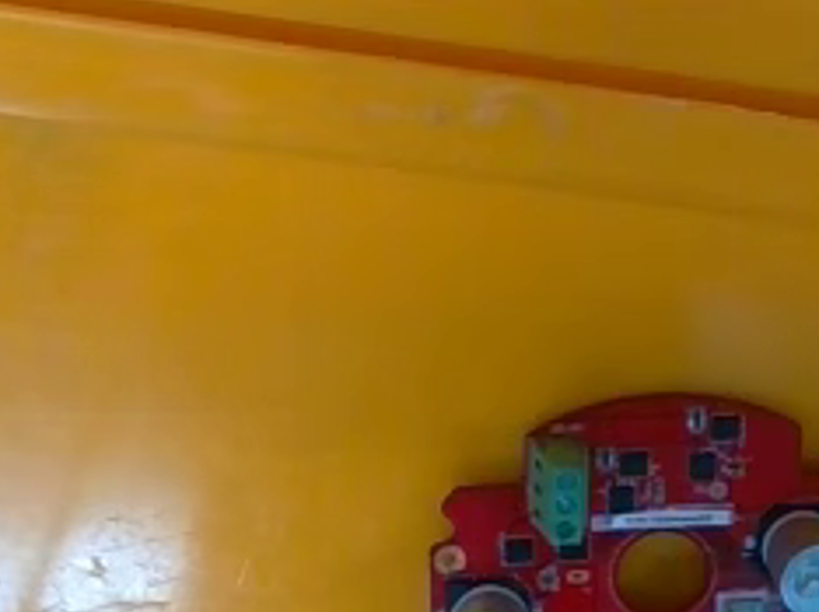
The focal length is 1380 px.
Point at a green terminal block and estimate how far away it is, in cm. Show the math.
Position in the image: (558, 491)
Edge pixels: (558, 435), (558, 547)
Size in pixels = 547 − 435 = 112 px
Actual size ≈ 2.1 cm
Distance from the camera = focal length × actual size ÷ size in pixels = 1380 × 2.1 ÷ 112 = 25.9 cm
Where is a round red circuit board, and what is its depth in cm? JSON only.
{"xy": [642, 592], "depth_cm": 27.6}
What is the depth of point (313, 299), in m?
0.26
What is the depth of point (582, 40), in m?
0.18
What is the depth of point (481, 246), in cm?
25.5
